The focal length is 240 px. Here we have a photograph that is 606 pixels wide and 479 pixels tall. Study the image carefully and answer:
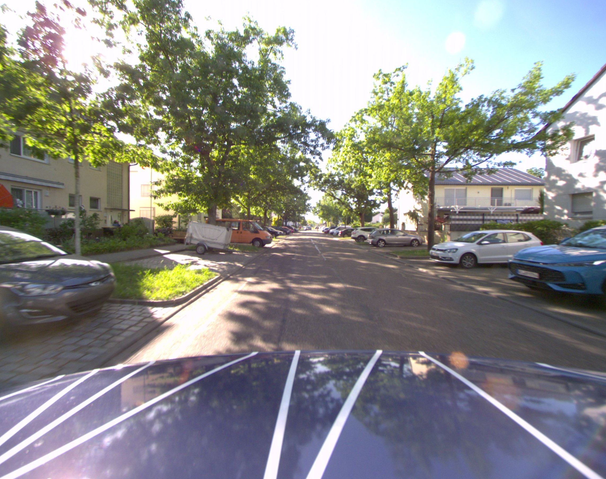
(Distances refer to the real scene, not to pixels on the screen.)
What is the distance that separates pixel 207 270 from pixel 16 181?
11.0 metres

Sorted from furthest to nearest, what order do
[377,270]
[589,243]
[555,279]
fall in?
[377,270] > [589,243] > [555,279]

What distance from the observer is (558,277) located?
4922 mm

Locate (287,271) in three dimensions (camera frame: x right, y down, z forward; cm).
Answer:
(-61, 120, 918)

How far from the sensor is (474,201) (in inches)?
1053

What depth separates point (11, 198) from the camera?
10.2 m

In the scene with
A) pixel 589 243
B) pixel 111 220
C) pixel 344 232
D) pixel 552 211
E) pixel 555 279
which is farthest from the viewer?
pixel 344 232

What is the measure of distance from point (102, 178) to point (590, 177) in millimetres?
27942

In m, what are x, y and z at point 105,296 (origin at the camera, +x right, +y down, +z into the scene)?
(-3.27, 0.93, 3.96)

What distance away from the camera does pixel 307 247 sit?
19715 millimetres

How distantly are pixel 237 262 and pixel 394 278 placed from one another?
6736 mm

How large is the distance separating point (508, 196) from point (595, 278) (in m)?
28.4

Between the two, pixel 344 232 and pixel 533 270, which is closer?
pixel 533 270

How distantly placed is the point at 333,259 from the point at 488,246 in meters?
6.43

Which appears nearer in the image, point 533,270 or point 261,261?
point 533,270

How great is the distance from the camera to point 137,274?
275 inches

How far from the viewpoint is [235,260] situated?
11.8m

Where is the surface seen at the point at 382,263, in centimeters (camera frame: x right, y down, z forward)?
(377, 115, 1170)

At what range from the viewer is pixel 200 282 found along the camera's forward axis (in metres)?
6.44

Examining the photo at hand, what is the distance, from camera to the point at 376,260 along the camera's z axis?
41.6 ft

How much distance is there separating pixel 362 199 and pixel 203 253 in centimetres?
2106

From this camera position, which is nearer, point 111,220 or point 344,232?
point 111,220

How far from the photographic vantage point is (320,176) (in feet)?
96.9
